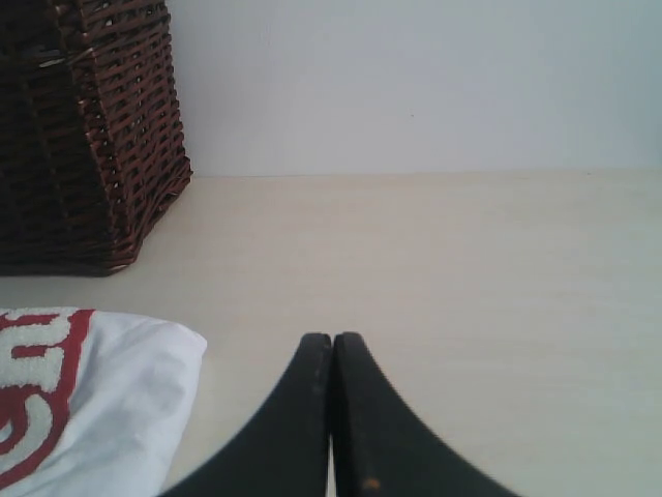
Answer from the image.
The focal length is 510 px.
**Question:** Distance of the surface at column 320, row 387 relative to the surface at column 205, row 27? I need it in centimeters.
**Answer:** Just about 57.7 centimeters.

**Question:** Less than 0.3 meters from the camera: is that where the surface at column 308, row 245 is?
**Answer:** No.

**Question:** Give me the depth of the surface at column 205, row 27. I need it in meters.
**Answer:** Looks like 0.587 meters.

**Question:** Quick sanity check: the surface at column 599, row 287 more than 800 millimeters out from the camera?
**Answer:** No.

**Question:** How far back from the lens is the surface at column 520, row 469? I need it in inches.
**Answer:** The camera is 11.9 inches from the surface at column 520, row 469.

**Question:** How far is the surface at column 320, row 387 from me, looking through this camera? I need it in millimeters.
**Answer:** The camera is 90 millimeters from the surface at column 320, row 387.

